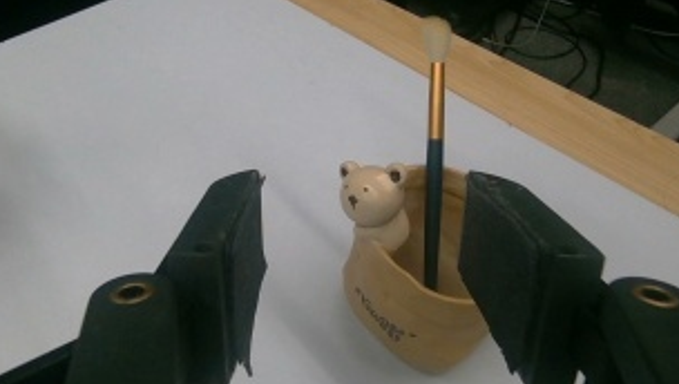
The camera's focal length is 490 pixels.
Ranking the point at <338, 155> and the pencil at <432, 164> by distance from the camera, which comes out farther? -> the point at <338, 155>
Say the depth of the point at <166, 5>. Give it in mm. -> roughly 494 millimeters
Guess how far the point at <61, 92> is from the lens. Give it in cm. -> roughly 40.2 centimeters
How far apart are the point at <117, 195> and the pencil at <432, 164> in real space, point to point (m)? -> roughly 0.221 meters
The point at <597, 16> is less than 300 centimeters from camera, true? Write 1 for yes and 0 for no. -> 1
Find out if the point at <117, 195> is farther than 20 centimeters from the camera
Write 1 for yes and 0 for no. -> 1
